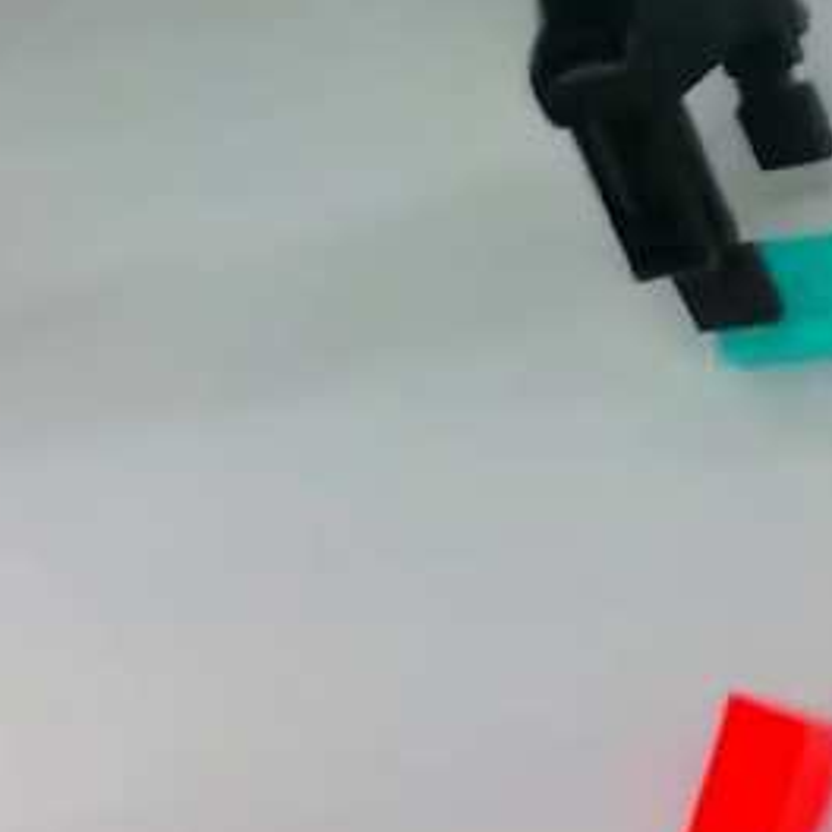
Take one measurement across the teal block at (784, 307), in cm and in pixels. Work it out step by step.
Physical size ≈ 3.1 cm
Endpoints: (778, 236), (790, 365)
Size in pixels = √((790 - 778)² + (365 - 236)²) = 130 px
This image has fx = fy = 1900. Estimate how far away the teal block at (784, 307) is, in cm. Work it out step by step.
Depth = focal length · physical size / size in pixels = 1900 · 3.1 / 130 = 45.3 cm
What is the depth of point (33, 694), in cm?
40.7
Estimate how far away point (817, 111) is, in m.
0.450
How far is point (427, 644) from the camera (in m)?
0.390
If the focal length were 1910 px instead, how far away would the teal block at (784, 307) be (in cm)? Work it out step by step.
Depth = focal length · physical size / size in pixels = 1910 · 3.1 / 130 = 45.5 cm
